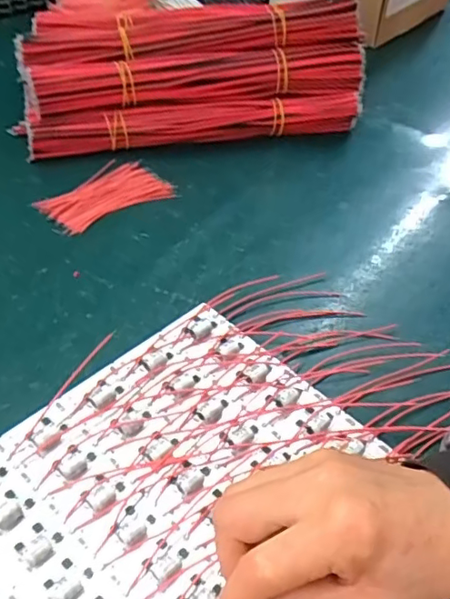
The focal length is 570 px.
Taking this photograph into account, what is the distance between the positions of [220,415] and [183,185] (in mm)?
236

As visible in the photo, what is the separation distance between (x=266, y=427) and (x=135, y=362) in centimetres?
9.4

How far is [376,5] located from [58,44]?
15.83 inches

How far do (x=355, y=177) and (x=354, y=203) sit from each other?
0.039m

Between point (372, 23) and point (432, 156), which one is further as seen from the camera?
point (372, 23)

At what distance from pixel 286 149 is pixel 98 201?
0.189 meters

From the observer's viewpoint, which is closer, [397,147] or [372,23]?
[397,147]

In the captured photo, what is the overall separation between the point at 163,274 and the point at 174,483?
17.1 cm

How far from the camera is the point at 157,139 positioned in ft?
1.744

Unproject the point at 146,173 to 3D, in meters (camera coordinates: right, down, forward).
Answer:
(-0.067, -0.107, 0.510)

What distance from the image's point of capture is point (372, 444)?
329 mm

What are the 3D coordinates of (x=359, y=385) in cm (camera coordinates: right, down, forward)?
(8.6, 5.6, 35.7)

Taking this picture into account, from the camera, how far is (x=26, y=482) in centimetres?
30.4

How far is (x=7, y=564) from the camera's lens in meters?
0.273

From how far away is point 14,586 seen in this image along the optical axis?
26.5 centimetres

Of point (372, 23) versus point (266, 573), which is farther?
point (372, 23)

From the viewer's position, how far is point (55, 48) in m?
0.513

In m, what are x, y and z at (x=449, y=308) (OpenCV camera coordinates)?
(0.163, 0.007, 0.410)

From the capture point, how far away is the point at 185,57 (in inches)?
20.55

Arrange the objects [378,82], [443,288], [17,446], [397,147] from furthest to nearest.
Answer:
[378,82] → [397,147] → [443,288] → [17,446]

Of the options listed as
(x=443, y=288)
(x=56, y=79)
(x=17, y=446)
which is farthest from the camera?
(x=56, y=79)

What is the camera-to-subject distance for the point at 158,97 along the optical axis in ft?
1.705

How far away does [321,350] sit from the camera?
14.82 inches
